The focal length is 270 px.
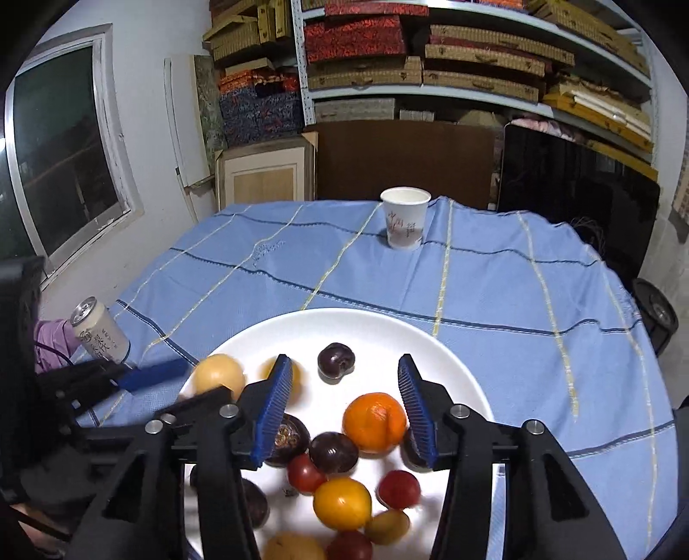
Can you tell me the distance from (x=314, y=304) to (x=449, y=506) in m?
0.291

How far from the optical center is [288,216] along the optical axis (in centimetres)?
52.6

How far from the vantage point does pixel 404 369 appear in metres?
0.110

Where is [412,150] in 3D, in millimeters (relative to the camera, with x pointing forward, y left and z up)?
(1033, -294, 635)

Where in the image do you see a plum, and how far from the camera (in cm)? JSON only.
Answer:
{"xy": [333, 452], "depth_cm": 14.2}

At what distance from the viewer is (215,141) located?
4.201 ft

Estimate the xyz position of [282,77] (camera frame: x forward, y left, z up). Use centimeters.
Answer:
(130.0, 42.8, 144.7)

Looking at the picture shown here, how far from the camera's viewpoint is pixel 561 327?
24.5 centimetres

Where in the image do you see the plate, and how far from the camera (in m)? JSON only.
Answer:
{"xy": [374, 327], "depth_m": 0.245}

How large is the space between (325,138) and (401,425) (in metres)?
1.274

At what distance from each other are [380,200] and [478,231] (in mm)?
842

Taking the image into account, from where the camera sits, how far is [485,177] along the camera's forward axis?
982mm

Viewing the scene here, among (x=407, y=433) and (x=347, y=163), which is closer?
(x=407, y=433)

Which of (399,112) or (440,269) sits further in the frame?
(399,112)

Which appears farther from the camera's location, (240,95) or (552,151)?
(240,95)

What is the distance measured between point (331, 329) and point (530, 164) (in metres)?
1.114

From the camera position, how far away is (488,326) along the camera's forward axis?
0.270 m

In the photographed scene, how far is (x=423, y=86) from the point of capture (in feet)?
2.807

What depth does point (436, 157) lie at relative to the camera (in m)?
1.013
